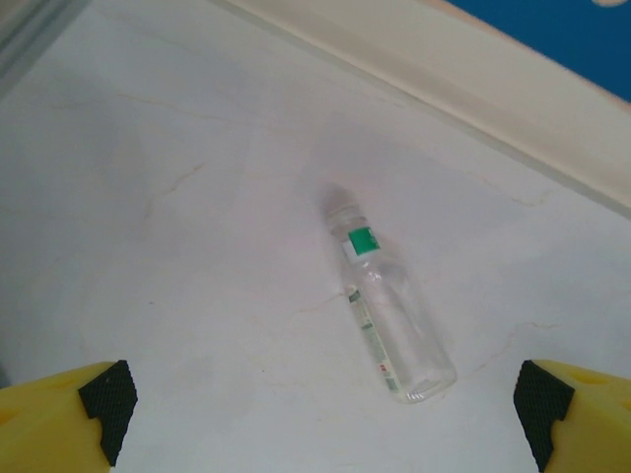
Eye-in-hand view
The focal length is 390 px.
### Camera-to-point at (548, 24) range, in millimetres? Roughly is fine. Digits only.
420

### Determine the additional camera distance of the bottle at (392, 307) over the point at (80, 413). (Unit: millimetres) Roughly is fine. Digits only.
306

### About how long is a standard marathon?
About 42 kilometres

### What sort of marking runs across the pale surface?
It has faint, thin brownish veins, a bit like marble.

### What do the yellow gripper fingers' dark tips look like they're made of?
They look like they're made of a black, rubbery material.

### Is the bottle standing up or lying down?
Lying on its side

